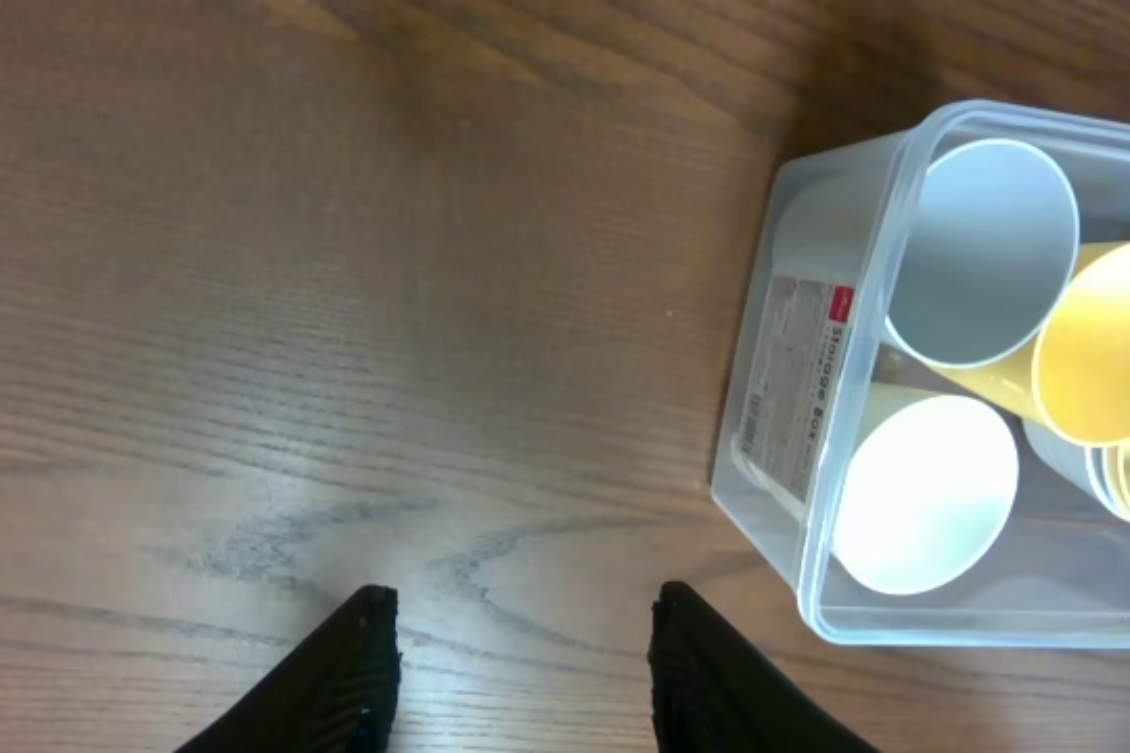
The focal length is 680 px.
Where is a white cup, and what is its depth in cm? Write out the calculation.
Position in the image: (934, 467)
Endpoints: (903, 595), (953, 396)
Apparent span = sqrt((953 - 903)^2 + (595 - 396)^2) = 205 px
Real span: about 7.6 cm
Depth = focal length * real span / apparent span = 680 * 7.6 / 205 = 25.2 cm
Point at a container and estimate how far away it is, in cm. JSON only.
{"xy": [1064, 586], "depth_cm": 38.9}
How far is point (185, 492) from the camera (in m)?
0.281
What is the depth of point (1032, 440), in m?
0.347
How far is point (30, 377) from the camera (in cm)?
26.0
